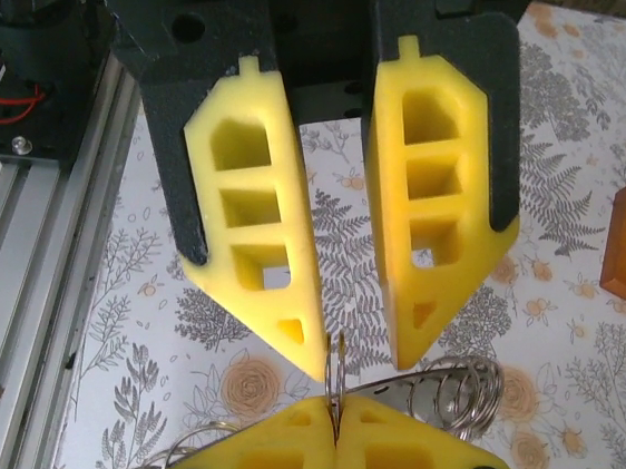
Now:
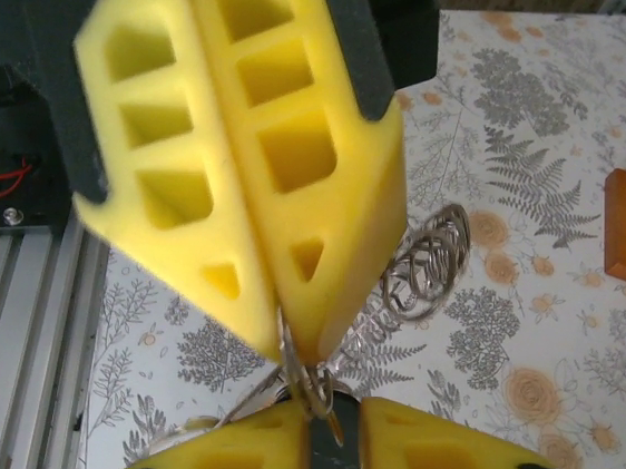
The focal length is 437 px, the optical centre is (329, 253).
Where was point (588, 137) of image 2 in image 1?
[606, 148]
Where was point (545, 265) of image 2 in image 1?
[544, 270]
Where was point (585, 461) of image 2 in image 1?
[551, 461]
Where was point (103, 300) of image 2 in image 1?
[106, 244]
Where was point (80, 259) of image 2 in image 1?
[86, 199]
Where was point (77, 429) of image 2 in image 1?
[69, 367]
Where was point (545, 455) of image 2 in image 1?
[515, 451]
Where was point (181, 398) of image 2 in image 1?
[175, 352]
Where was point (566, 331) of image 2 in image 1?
[554, 337]
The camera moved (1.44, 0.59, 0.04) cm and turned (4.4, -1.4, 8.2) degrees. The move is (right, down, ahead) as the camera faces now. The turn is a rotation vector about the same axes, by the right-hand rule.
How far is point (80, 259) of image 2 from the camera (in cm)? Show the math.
Same point in image 1: (86, 199)
Lens distortion: small
Without the rotation = (86, 199) rotated by (-4.4, 1.4, -8.2) degrees = (98, 267)
Shift in x = 98 − 80 = 18 px
Pixels from centre = 98 − 329 = -231 px
Depth = (focal length × move right − pixels from centre × move ahead) / shift = (437 × 1.44 − (-231) × 0.04) / 18 = (629.28 − (-9.24)) / 18 = 638.52 / 18 = 35.5 cm
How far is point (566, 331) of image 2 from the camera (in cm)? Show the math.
Same point in image 1: (554, 337)
Lens distortion: small
Without the rotation = (554, 337) rotated by (-4.4, 1.4, -8.2) degrees = (584, 339)
Shift in x = 584 − 566 = 18 px
Pixels from centre = 584 − 329 = 255 px
Depth = (focal length × move right − pixels from centre × move ahead) / shift = (437 × 1.44 − 255 × 0.04) / 18 = (629.28 − 10.2) / 18 = 619.08 / 18 = 34.4 cm
